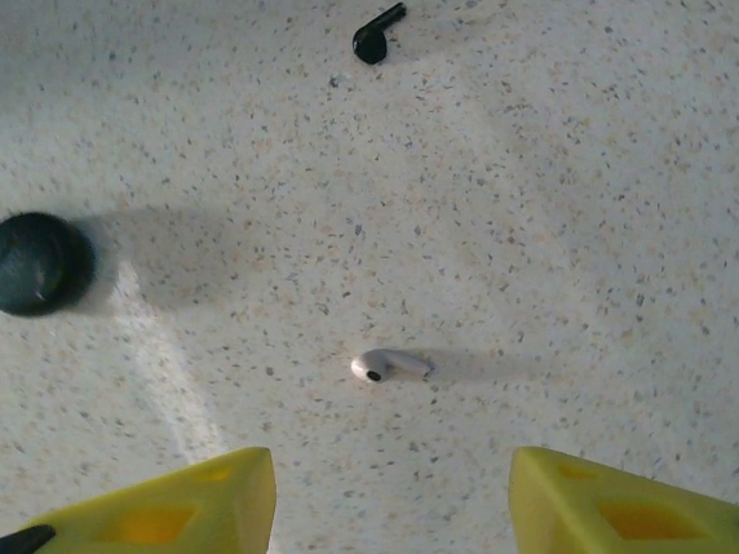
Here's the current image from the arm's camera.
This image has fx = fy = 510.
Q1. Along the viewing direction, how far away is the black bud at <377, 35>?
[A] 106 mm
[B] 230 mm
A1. B

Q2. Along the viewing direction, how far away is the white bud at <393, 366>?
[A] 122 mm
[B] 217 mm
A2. B

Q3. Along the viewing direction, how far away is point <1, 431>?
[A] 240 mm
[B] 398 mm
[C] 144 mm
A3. A

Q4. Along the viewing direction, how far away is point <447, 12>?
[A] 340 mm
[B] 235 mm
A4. B

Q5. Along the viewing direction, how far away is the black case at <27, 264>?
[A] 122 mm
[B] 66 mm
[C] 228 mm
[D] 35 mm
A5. C

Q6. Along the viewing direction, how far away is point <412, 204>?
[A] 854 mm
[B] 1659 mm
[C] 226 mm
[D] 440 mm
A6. C

